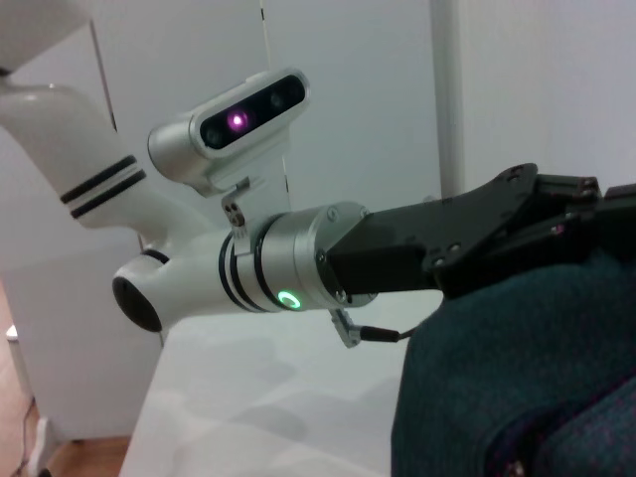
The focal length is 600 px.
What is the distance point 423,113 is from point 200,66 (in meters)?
0.47

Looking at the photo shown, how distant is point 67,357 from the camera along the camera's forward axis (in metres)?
1.51

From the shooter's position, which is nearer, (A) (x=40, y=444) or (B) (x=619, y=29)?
(B) (x=619, y=29)

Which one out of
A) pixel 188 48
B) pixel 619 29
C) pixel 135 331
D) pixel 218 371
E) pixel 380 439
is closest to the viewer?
pixel 380 439

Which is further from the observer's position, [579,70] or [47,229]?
[47,229]

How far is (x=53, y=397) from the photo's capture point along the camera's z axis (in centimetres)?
154.8

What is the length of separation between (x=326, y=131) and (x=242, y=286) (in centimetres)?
92.3

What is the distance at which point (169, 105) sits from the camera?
4.141ft

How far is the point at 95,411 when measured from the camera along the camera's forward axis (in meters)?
1.55

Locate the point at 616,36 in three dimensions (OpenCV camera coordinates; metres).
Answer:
(0.345, -0.242, 0.718)

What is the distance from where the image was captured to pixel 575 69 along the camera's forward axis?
814 mm

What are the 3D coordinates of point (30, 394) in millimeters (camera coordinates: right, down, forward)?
(-823, 429, 1698)

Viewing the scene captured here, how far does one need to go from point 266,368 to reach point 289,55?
0.85 metres

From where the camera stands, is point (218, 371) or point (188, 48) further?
point (188, 48)

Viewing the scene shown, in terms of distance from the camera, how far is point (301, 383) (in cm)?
50.3

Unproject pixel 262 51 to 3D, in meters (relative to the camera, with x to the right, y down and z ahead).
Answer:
(-0.126, -0.384, 1.224)

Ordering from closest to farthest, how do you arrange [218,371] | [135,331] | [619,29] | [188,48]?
[218,371] < [619,29] < [188,48] < [135,331]

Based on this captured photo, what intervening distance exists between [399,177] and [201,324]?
0.77m

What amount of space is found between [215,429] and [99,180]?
0.20m

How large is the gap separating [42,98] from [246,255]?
17.2cm

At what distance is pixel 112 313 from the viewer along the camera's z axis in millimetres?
1464

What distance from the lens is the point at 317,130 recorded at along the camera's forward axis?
1281mm

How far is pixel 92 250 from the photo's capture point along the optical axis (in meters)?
1.41
